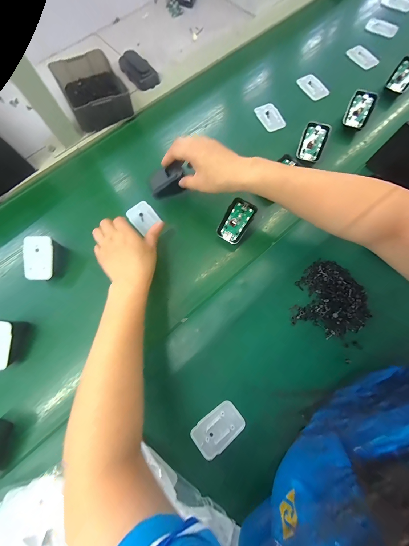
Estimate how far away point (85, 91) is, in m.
0.418
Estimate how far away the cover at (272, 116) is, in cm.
45.1
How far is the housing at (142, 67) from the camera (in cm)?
47.4
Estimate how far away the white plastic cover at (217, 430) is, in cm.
29.5
